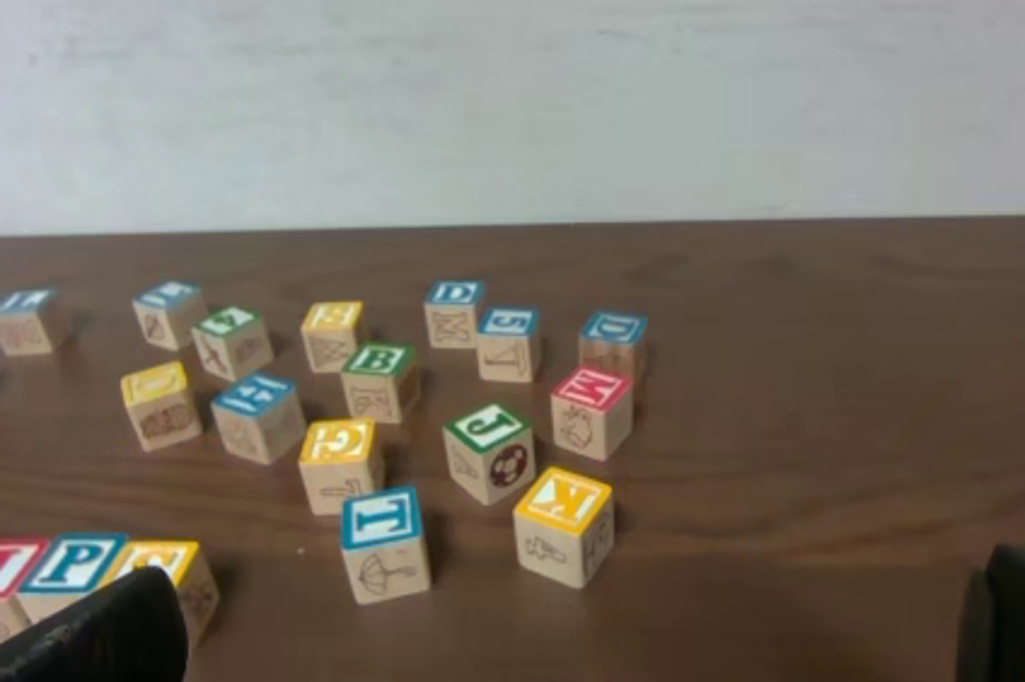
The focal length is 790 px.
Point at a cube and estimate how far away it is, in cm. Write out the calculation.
Location: (562, 516)
Opposite edges: (548, 576), (581, 477)
Apparent size = √((581 − 548)² + (576 − 477)²) = 104 px
Physical size ≈ 4.1 cm
Distance = focal length × physical size / apparent size = 790 × 4.1 / 104 = 31.1 cm
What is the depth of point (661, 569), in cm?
31.6
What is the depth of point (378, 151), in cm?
60.7
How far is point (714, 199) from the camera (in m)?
0.62
